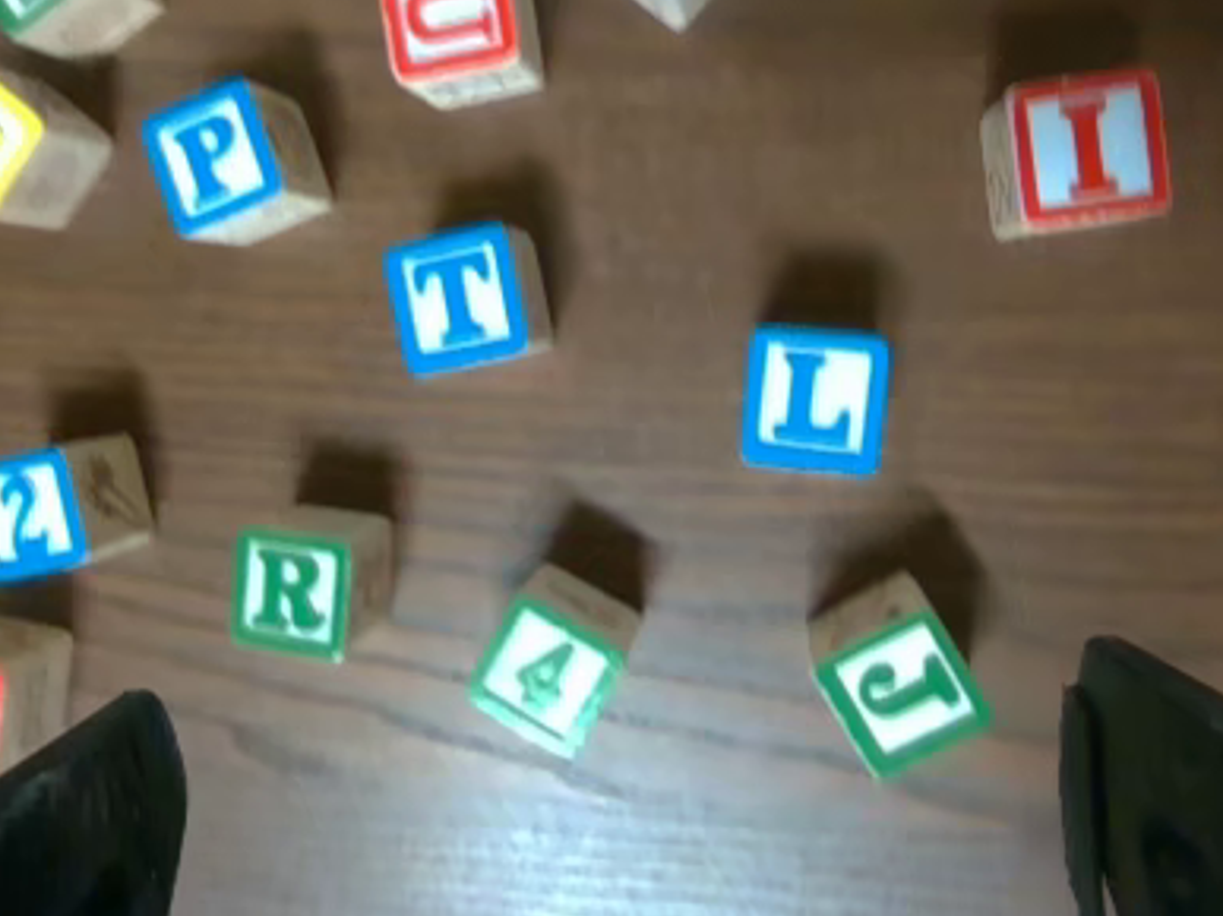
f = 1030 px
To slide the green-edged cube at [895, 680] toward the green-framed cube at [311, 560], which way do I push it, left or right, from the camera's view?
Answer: Left
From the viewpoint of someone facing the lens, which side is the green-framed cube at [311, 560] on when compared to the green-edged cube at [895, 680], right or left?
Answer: Right
